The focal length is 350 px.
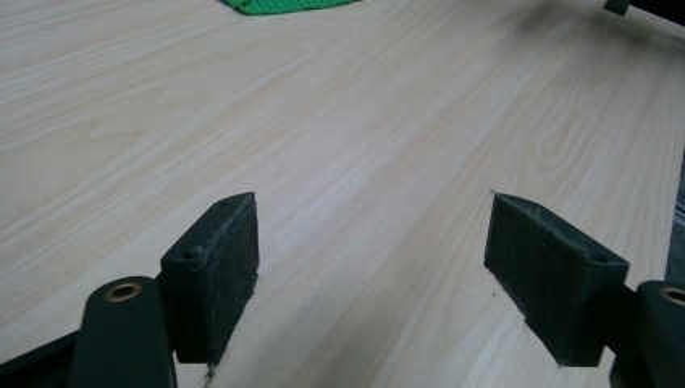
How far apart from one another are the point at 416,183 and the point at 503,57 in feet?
0.516

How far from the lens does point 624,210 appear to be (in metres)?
0.187

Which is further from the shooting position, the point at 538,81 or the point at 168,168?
the point at 538,81

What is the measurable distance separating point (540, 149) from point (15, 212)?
0.260 m

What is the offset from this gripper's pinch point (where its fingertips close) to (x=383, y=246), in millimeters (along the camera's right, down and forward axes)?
(8, 15, 40)

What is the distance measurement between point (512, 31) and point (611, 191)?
0.549 ft

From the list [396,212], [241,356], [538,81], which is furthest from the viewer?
[538,81]

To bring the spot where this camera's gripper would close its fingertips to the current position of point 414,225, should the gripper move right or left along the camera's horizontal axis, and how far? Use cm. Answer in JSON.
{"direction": "right", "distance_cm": 2.4}

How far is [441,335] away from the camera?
0.134 meters

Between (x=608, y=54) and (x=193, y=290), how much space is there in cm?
36.6

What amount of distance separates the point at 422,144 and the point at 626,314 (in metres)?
0.140

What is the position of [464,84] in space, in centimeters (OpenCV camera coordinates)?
(8.2, -7.4, 23.6)

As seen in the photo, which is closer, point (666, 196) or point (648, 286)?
point (648, 286)

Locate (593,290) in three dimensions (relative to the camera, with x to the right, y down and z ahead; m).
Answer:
(0.048, 0.018, 0.067)

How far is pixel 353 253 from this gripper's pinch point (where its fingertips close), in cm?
4.1

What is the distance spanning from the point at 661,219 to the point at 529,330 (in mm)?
115

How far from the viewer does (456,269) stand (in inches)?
6.00

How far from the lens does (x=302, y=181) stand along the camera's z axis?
16.9 centimetres

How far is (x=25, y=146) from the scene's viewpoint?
15.8cm

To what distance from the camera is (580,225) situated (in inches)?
6.96

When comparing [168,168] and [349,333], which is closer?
[349,333]

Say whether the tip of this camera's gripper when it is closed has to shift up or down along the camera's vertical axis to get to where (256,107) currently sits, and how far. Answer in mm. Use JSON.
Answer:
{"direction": "up", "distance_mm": 56}

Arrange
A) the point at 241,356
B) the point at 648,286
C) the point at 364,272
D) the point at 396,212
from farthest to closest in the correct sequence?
the point at 396,212 → the point at 364,272 → the point at 241,356 → the point at 648,286

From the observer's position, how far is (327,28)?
254 mm

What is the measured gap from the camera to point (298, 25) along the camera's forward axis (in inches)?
9.90

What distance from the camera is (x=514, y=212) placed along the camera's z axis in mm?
89

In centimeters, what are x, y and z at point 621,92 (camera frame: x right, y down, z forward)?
(20.8, -7.5, 25.9)
